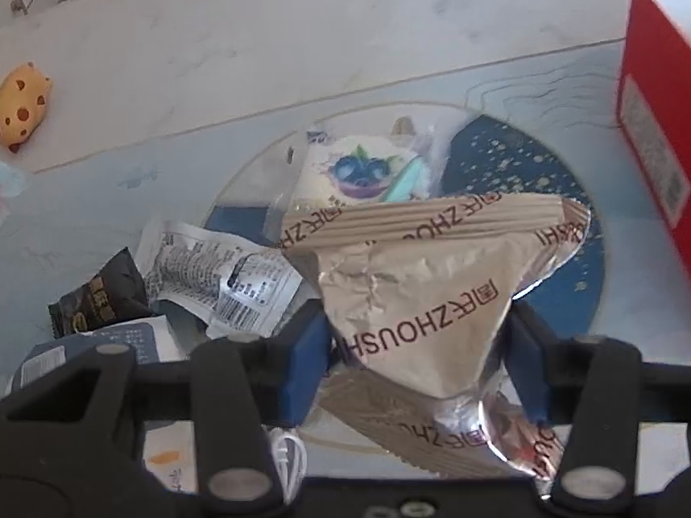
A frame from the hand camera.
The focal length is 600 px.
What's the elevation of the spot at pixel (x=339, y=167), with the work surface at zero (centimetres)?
Its height is 3.9 centimeters.

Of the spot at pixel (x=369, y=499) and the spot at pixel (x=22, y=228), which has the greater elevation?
It's the spot at pixel (x=369, y=499).

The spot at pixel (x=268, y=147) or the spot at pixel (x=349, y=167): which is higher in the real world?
It's the spot at pixel (x=349, y=167).

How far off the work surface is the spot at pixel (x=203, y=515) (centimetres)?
It's 22.0 centimeters up.

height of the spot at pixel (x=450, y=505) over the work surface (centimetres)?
It's 21.7 centimeters up.

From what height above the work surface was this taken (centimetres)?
The camera is at 28.0 centimeters.

